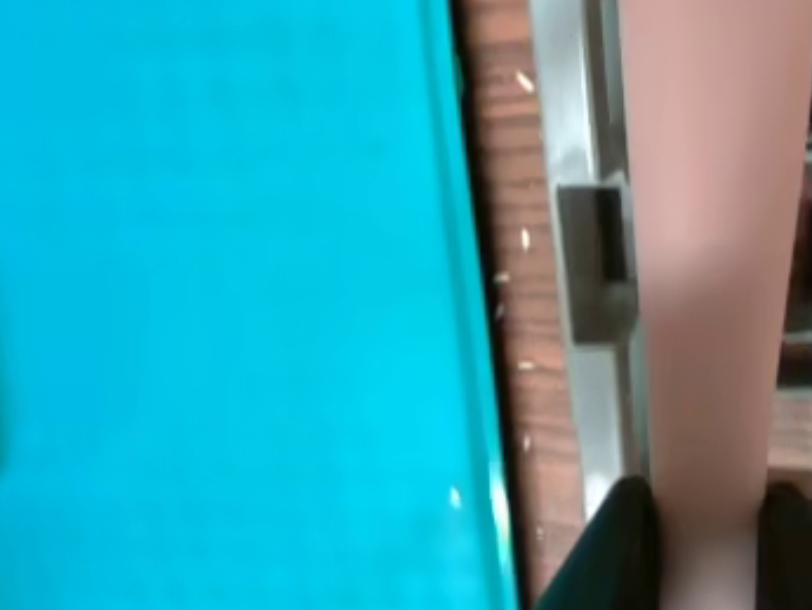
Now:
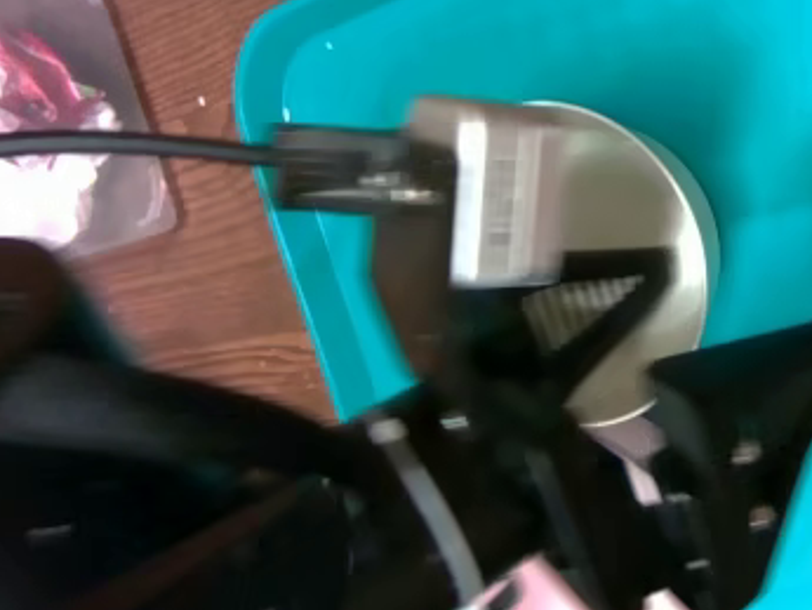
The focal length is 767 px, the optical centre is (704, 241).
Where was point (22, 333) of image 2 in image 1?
moved
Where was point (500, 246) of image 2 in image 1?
out of view
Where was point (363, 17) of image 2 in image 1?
out of view
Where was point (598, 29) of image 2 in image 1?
[134, 18]
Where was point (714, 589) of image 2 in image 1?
moved
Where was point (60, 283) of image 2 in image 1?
moved
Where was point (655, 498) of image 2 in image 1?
out of view
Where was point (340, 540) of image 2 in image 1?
on the gripper
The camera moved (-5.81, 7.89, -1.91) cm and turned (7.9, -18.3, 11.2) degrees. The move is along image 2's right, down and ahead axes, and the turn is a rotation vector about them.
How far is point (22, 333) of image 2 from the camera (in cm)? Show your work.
In image 1: it moved, so can't triangulate
Depth ≈ 11.3 cm
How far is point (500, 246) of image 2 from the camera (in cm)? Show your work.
In image 1: out of view, so can't triangulate
Depth ≈ 17.7 cm
